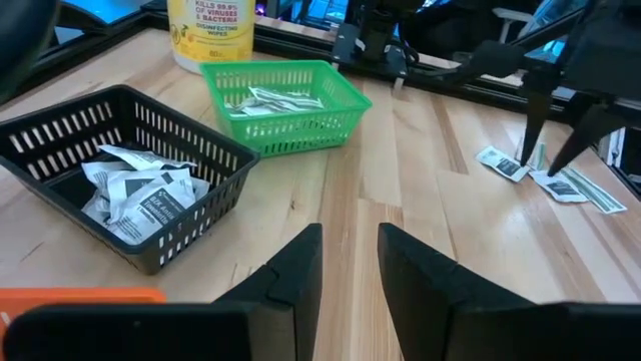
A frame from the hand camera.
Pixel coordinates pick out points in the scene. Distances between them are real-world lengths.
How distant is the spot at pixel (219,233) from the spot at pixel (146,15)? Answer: That's roughly 460 millimeters.
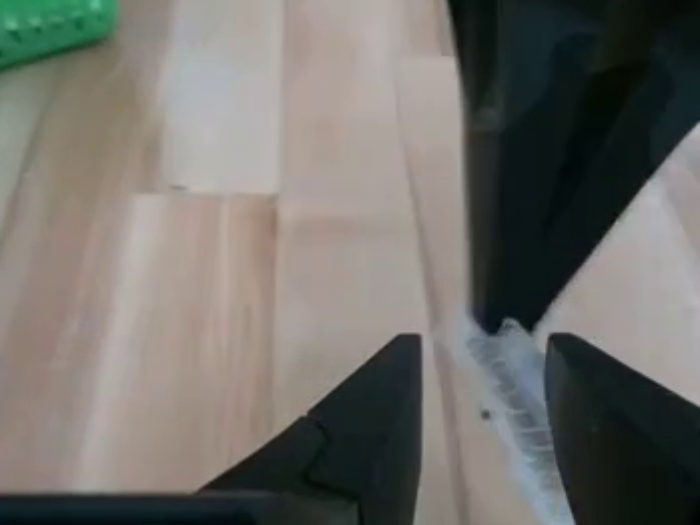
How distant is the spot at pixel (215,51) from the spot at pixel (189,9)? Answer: That's roughly 33 millimeters.
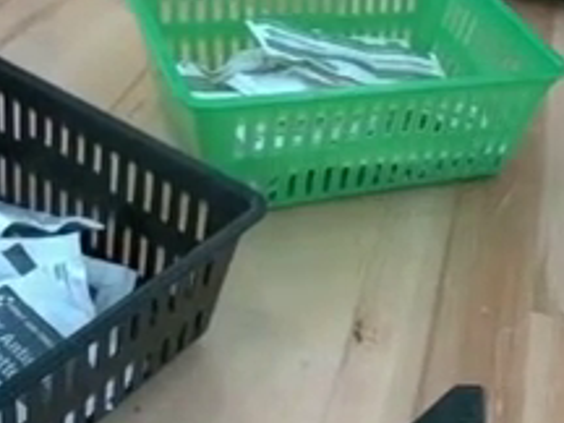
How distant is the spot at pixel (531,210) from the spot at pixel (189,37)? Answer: That's roughly 166 millimeters.
